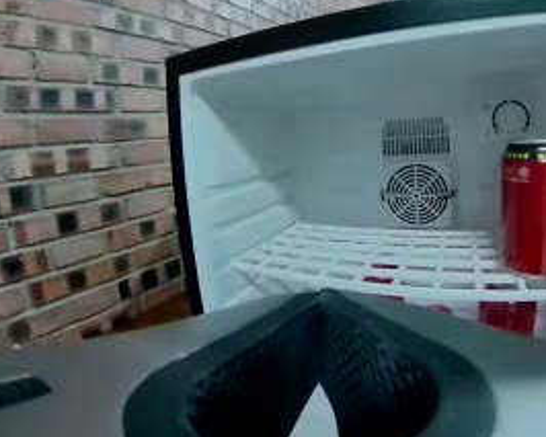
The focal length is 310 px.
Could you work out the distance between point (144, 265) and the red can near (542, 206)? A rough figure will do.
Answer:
~0.76m
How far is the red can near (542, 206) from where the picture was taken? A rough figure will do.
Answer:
~0.18m
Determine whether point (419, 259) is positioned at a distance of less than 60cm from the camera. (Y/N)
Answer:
Y
